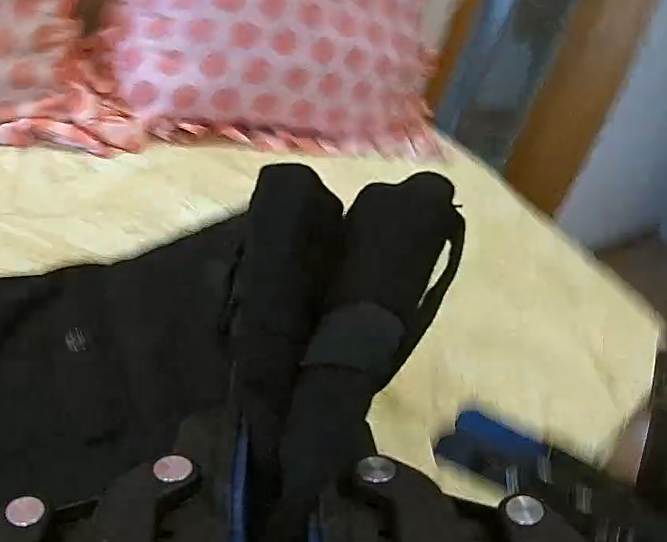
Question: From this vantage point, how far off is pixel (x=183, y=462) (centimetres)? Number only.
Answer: 7.8

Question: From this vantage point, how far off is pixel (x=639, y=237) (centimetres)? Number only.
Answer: 316.7

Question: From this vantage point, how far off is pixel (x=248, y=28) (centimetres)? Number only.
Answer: 43.2

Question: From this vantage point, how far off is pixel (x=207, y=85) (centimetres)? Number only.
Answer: 45.1

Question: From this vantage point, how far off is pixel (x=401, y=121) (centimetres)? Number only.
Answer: 61.8

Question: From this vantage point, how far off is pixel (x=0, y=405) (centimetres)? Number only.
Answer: 18.5

